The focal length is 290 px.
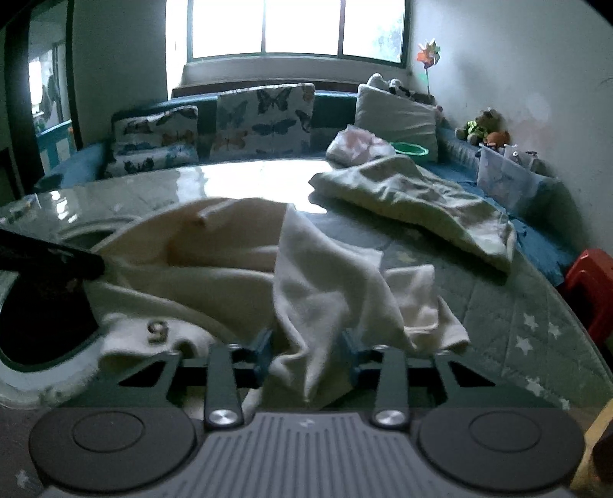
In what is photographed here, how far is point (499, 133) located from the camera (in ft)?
4.26

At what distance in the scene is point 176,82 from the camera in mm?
1715

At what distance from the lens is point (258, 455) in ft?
0.14

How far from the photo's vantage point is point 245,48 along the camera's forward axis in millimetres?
1980

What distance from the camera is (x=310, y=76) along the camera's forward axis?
2.10 meters

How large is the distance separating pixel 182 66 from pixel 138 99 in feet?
2.11

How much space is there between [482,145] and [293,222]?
5.028 ft

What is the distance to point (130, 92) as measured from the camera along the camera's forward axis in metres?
1.44

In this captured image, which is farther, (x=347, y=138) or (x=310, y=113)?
(x=310, y=113)

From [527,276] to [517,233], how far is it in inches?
37.82

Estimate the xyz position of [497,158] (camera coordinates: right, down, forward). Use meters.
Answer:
(0.979, -0.552, 1.151)

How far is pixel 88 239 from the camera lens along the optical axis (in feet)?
1.03

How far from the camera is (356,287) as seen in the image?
199 mm

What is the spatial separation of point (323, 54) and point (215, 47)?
3.291ft

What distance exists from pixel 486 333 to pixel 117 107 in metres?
2.30

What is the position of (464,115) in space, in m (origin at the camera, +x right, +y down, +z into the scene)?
(1.145, -1.095, 1.629)

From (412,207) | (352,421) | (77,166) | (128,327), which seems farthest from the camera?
(77,166)

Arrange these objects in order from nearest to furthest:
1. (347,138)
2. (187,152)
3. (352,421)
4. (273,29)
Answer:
(352,421) < (347,138) < (187,152) < (273,29)

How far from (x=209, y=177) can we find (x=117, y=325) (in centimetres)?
37.9

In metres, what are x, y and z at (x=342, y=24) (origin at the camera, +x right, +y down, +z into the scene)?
(0.333, -2.240, 1.926)

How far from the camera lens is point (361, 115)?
1.64 metres

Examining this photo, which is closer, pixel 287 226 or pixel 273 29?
pixel 287 226

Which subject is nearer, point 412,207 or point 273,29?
point 412,207
